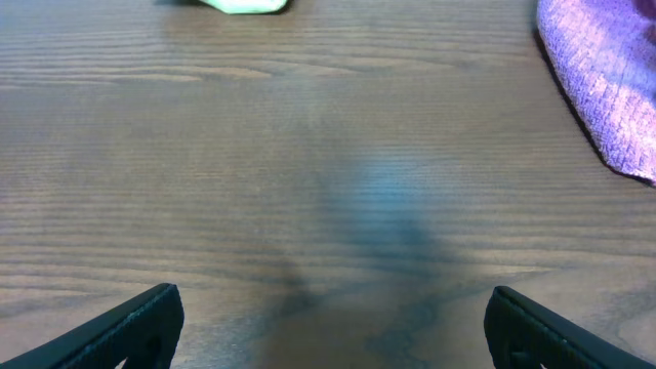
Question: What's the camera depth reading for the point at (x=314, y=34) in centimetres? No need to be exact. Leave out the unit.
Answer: 32

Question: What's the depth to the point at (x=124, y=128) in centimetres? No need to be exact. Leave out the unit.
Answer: 26

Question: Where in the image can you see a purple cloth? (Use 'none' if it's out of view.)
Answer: (x=605, y=83)

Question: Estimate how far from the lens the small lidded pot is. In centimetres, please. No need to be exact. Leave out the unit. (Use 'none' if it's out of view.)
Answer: none

